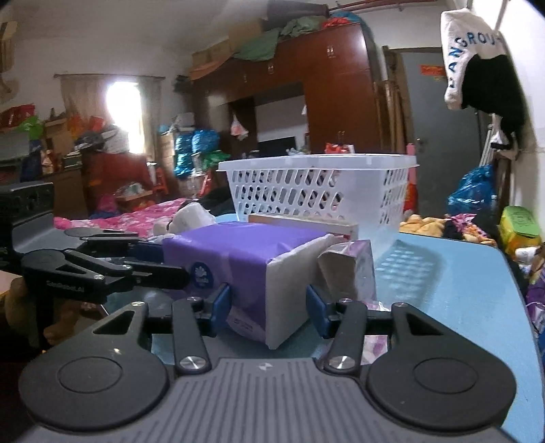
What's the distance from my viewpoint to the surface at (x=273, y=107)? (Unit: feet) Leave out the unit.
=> 10.9
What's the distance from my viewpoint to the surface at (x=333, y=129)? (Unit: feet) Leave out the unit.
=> 8.0
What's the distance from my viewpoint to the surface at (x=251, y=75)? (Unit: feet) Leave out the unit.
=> 9.3
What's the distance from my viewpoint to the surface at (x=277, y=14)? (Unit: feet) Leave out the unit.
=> 7.9
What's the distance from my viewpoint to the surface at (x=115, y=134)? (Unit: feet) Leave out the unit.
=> 8.8
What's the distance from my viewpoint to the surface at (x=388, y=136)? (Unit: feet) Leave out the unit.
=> 7.8
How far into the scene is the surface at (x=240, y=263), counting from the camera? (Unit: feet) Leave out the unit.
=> 0.4
